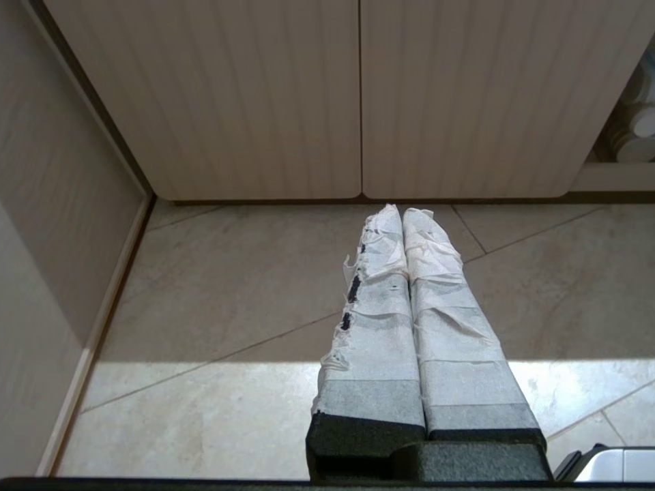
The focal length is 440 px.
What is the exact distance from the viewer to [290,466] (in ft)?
2.233

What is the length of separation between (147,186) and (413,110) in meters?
0.604

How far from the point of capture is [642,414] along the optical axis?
2.203 feet

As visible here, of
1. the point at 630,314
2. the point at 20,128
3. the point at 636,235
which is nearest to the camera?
the point at 20,128

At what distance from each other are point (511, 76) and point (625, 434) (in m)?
0.590

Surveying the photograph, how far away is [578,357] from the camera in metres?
0.736

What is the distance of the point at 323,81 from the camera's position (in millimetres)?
695

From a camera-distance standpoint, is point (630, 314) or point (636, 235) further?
point (636, 235)

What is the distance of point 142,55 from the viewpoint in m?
0.686

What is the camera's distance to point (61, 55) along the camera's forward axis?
72.8cm

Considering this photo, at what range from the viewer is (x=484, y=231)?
91.3cm

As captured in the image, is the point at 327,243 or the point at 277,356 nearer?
the point at 277,356

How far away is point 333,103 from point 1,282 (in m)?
0.533

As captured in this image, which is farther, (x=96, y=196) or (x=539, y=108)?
(x=96, y=196)

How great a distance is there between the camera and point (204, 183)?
2.995ft

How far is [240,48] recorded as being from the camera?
0.662m

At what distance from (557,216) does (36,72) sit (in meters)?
0.968

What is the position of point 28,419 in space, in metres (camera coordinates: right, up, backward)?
(-0.426, -0.250, -0.669)

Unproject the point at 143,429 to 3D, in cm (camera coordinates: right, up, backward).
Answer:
(-29.2, -29.6, -73.3)

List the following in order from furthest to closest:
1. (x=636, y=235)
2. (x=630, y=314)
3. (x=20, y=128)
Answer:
(x=636, y=235)
(x=630, y=314)
(x=20, y=128)

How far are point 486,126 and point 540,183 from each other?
0.664 feet

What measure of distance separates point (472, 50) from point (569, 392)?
1.862 ft

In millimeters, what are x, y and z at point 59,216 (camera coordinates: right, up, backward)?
(-421, 46, -738)
